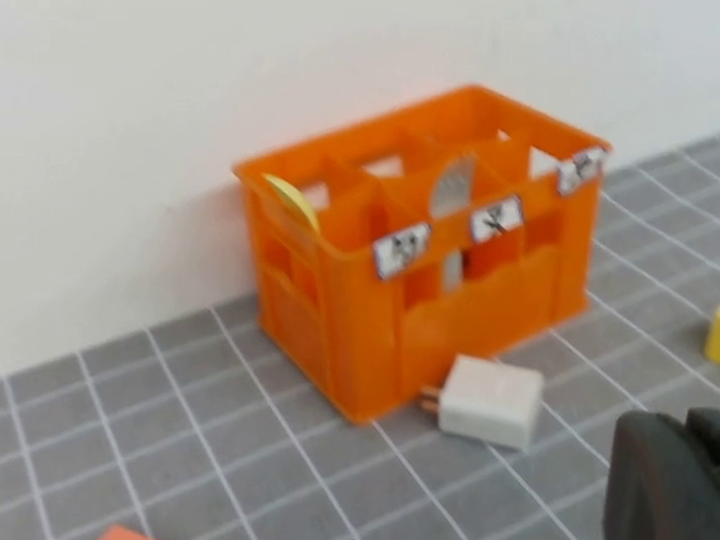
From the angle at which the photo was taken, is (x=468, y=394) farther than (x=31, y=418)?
No

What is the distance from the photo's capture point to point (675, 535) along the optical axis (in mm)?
82

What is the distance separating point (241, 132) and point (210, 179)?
3.9cm

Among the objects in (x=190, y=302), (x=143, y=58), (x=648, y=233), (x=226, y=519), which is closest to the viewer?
(x=226, y=519)

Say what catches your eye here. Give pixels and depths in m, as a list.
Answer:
- white adapter [492,401]: 0.503 m

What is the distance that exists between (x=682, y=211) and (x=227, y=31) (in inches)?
15.93

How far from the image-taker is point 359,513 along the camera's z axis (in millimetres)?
478

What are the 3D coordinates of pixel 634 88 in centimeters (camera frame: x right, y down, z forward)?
(23.3, -15.5, 73.6)

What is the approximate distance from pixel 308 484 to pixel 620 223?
35.9 cm

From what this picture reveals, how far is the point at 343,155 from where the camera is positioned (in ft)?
1.918

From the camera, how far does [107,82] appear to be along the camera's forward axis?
1.703 feet

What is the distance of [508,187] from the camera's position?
0.546 metres

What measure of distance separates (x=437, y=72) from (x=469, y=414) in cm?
26.3

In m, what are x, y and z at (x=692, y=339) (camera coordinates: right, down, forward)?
(0.223, 0.047, 0.585)

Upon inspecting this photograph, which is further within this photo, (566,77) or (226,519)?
(566,77)

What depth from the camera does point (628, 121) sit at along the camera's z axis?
2.475ft

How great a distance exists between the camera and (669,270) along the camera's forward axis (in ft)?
2.136

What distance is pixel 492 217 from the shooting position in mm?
506
